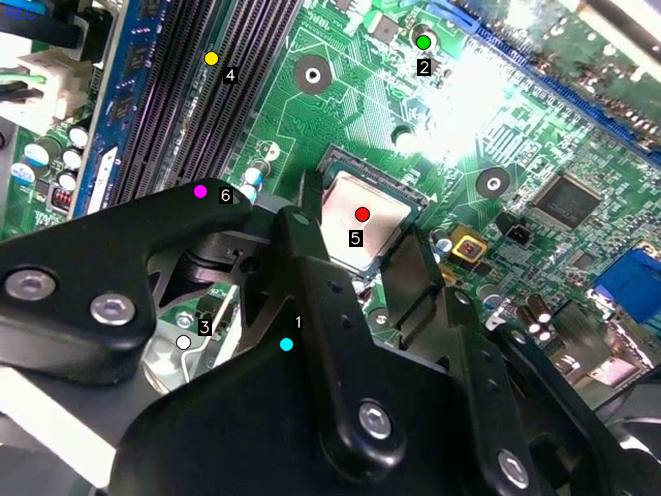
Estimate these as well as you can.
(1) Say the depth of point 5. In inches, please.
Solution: 6.0
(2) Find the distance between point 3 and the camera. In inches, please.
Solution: 8.1
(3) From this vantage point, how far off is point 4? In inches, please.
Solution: 5.0
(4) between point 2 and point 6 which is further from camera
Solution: point 2
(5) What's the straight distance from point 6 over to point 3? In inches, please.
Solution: 5.0
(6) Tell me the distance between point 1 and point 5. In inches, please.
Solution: 3.3
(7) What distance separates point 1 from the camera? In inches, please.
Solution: 3.0
